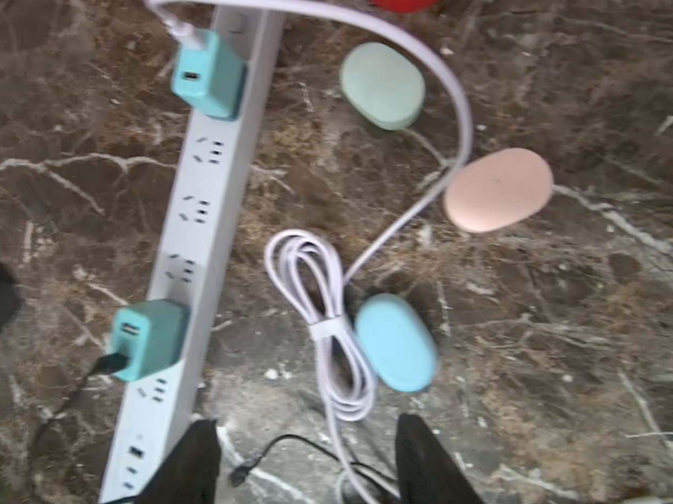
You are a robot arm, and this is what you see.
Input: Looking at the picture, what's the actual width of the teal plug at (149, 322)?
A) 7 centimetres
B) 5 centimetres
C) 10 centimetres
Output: B
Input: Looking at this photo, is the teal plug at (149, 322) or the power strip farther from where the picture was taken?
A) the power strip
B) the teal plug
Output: A
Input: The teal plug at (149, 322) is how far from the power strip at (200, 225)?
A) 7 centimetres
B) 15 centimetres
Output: A
